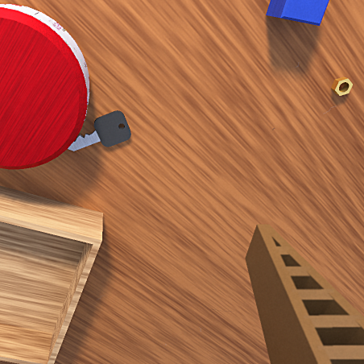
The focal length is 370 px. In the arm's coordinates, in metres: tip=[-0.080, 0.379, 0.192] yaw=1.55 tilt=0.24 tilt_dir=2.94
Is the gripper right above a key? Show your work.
Key: at (105, 131)
Where the gripper would land: (102, 113)
Offset right in the picture ~ 0.002 m
Offset up in the picture ~ -0.011 m
Picture right, in the arm's axes = (cos(yaw), sin(yaw)) = (cos(1.55), sin(1.55)) = (0.021, 1.000)
Picture up, in the arm's axes = (-sin(yaw), cos(yaw)) = (-1.000, 0.021)
Move = offset right * picture right + offset up * picture up = 0.002 * (0.021, 1.000) + (-0.011) * (-1.000, 0.021) = (0.011, 0.002) m
Target = tip + move = (-0.080, 0.379) + (0.011, 0.002) = (-0.069, 0.381) m
Distance to move = sqrt(0.011**2 + 0.002**2) = 0.011 m
Lined up (within 0.02 m)? 0.011 < 0.02, so yes
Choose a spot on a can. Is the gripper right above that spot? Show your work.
Can: at (5, 85)
Where the gripper would land: (102, 113)
Offset right in the picture ~ -0.047 m
Offset up in the picture ~ 0.026 m
Picture right, in the arm's axes = (cos(yaw), sin(yaw)) = (cos(1.55), sin(1.55)) = (0.021, 1.000)
Picture up, in the arm's axes = (-sin(yaw), cos(yaw)) = (-1.000, 0.021)
Move = offset right * picture right + offset up * picture up = -0.047 * (0.021, 1.000) + 0.026 * (-1.000, 0.021) = (-0.027, -0.046) m
Target = tip + move = (-0.080, 0.379) + (-0.027, -0.046) = (-0.107, 0.333) m
Distance to move = sqrt((-0.027)**2 + (-0.046)**2) = 0.053 m
Lined up (within 0.02 m)? 0.053 >= 0.02, so no
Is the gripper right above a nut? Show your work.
Nut: at (345, 87)
Where the gripper would land: (102, 113)
Offset right in the picture ~ 0.152 m
Offset up in the picture ~ 0.016 m
Picture right, in the arm's axes = (cos(yaw), sin(yaw)) = (cos(1.55), sin(1.55)) = (0.021, 1.000)
Picture up, in the arm's axes = (-sin(yaw), cos(yaw)) = (-1.000, 0.021)
Move = offset right * picture right + offset up * picture up = 0.152 * (0.021, 1.000) + 0.016 * (-1.000, 0.021) = (-0.013, 0.152) m
Target = tip + move = (-0.080, 0.379) + (-0.013, 0.152) = (-0.093, 0.531) m
Distance to move = sqrt((-0.013)**2 + 0.152**2) = 0.153 m
Lined up (within 0.02 m)? 0.153 >= 0.02, so no
